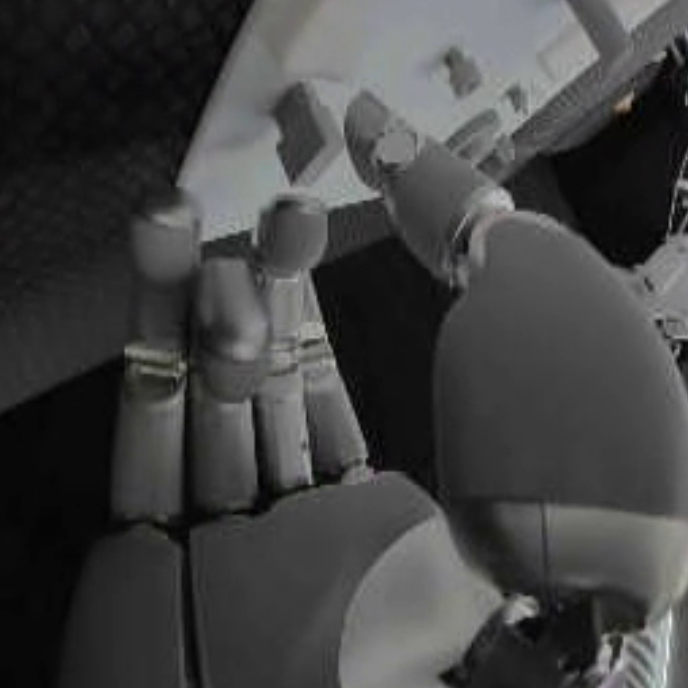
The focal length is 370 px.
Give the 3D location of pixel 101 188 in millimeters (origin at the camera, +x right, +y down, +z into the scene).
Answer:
(-88, -41, 109)

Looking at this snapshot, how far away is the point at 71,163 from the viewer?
0.091 m

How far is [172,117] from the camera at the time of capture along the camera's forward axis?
10.2 cm

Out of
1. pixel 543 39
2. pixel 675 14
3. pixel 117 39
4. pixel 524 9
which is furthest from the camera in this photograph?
pixel 675 14

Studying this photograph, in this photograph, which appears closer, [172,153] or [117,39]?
[117,39]

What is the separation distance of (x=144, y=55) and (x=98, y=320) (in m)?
0.157

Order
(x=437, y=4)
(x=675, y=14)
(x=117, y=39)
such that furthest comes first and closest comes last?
(x=675, y=14)
(x=437, y=4)
(x=117, y=39)

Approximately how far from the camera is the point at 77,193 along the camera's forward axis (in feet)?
0.337

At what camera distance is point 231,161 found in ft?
0.443

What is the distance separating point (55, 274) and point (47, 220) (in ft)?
0.120

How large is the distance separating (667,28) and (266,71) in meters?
0.623

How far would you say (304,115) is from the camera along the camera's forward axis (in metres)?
0.111

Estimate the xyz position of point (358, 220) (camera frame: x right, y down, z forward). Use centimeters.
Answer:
(1.4, -9.4, 33.7)

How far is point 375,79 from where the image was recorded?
11.2cm

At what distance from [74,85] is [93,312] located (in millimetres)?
137

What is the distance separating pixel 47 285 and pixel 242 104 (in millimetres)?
112

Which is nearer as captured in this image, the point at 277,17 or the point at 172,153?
the point at 277,17

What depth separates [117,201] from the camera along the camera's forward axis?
0.121m

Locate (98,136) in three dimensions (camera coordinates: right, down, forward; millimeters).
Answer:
(-77, -47, 89)

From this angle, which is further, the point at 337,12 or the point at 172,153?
the point at 172,153

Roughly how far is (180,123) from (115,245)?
0.210 feet

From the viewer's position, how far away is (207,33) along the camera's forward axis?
0.269 feet

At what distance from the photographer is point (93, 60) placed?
68mm
